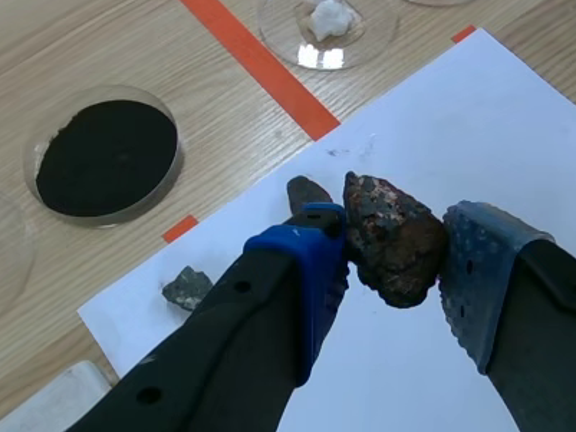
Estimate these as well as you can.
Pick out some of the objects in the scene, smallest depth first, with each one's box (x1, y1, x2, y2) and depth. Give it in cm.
gray rock: [162, 267, 213, 314], 27.5 cm
black powder: [36, 100, 178, 217], 32.2 cm
white cotton piece: [307, 0, 355, 42], 35.2 cm

